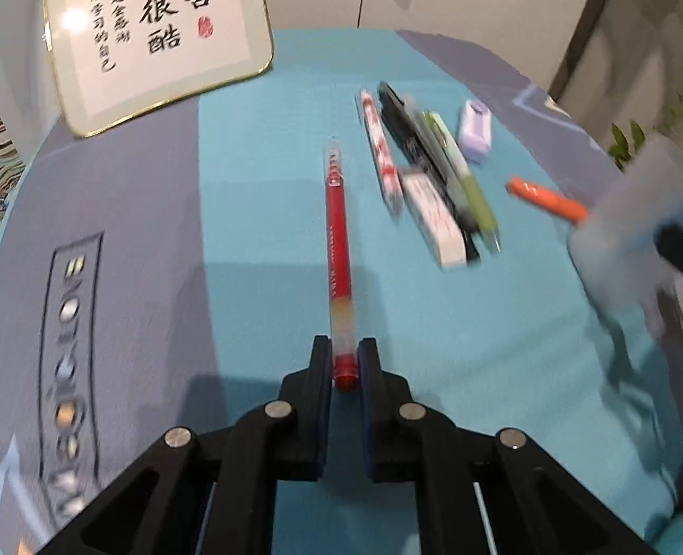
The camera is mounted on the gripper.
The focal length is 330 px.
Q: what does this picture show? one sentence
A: A gripper's jaws at a red pen on a cloth-covered surface, with other stationery lying nearby.
Q: At what distance from the camera does the black pen at (416, 147) appear?
A: 193 mm
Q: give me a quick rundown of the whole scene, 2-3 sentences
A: A black two-jaw gripper is at the end of a red pen on a blue and grey-purple cloth. Behind it are more pens, small eraser-like blocks and an orange stick-like item next to a pale container. A gold-edged panel with Chinese writing stands at the back left.
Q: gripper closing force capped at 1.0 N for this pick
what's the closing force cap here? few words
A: 1.0 N
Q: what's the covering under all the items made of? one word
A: Fabric
